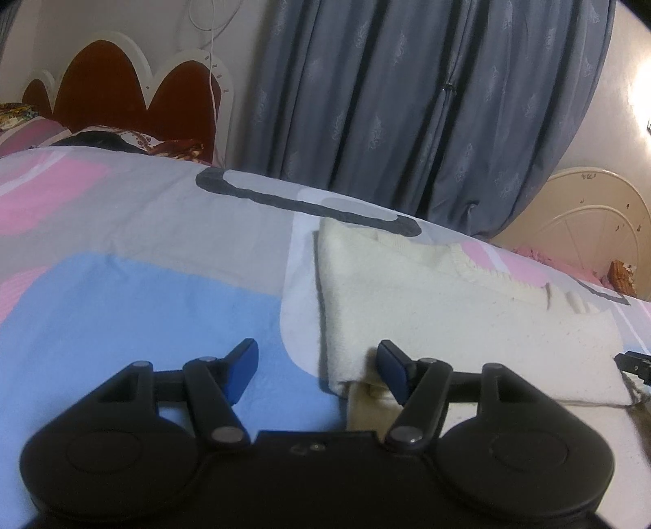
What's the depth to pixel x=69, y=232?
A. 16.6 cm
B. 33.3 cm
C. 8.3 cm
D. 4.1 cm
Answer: A.
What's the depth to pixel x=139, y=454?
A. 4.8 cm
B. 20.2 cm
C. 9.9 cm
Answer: A.
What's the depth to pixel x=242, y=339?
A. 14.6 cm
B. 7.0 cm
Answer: A.
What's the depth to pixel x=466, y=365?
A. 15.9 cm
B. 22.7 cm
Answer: A.
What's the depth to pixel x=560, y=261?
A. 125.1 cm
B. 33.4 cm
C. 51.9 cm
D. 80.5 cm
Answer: A.
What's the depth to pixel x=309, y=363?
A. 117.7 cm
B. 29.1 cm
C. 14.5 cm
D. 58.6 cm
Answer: C.
